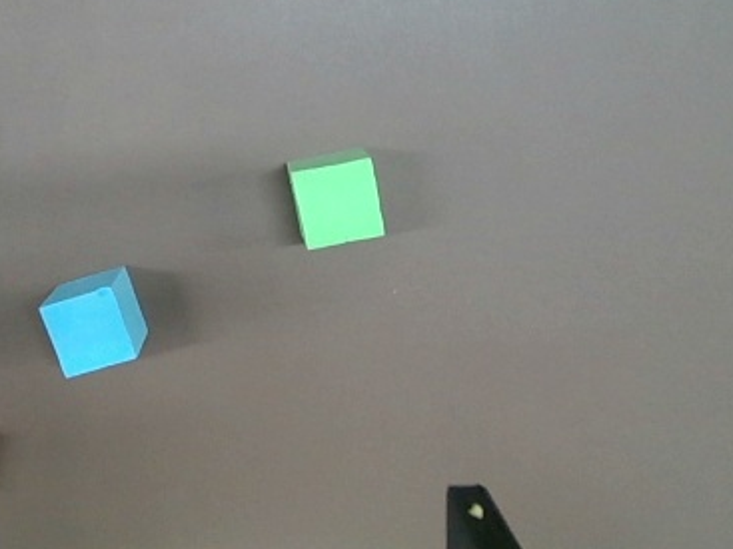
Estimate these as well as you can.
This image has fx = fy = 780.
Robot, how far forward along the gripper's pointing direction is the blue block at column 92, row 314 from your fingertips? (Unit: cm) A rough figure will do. The approach-axis offset between the TCP and the blue block at column 92, row 314 is 42 cm.
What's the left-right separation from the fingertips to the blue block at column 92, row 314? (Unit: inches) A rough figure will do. Measured sideways from the fingers, the position of the blue block at column 92, row 314 is 5 in to the left.
